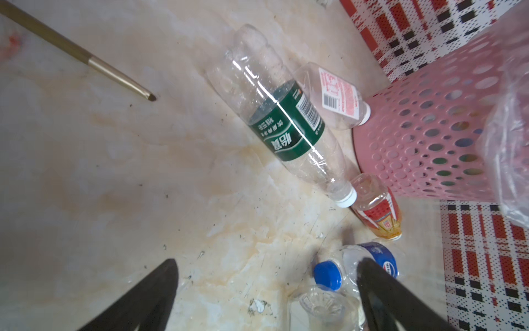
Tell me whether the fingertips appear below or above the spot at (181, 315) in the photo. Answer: above
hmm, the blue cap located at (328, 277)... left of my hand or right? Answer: right
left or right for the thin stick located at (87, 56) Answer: left
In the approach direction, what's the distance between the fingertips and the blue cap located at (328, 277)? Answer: approximately 7.6 centimetres
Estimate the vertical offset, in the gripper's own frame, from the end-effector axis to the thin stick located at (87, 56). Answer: 9.2 centimetres up
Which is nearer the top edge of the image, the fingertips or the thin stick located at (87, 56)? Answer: the thin stick located at (87, 56)
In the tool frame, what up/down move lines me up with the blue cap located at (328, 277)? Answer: 12.3 centimetres down
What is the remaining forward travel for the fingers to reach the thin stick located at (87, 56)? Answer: approximately 8.8 centimetres
